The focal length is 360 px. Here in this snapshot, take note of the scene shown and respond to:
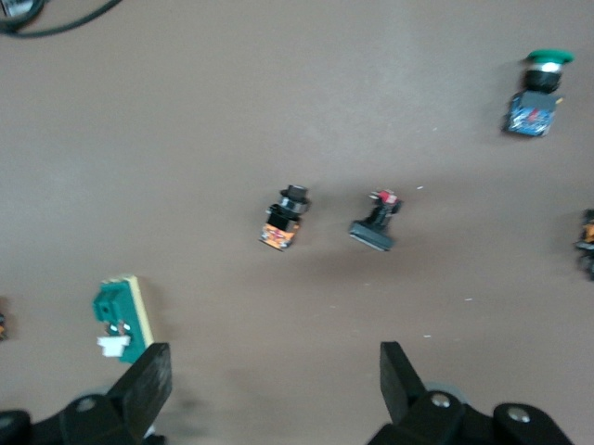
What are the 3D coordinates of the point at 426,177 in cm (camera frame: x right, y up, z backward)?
(14.4, 5.3, -40.6)

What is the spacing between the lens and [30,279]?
0.551 m

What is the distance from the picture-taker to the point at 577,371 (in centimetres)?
41.3

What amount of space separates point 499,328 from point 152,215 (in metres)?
0.461

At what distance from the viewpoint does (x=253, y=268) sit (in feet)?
1.546

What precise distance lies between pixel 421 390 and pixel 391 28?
383 millimetres

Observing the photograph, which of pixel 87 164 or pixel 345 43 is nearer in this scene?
pixel 345 43

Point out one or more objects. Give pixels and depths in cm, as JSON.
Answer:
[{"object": "load switch", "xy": [122, 319], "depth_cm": 47.8}]

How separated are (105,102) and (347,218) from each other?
0.351 m

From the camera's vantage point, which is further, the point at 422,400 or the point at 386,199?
the point at 386,199

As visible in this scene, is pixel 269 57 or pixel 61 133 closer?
pixel 269 57

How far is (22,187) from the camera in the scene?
52.0cm

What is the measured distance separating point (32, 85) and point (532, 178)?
25.14 inches

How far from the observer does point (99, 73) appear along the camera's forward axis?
462 millimetres

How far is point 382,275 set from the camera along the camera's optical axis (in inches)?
17.24

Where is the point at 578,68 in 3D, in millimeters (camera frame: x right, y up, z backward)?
(279, 156, -357)

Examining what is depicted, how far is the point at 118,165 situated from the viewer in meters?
0.482

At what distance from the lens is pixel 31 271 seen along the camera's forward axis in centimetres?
54.7
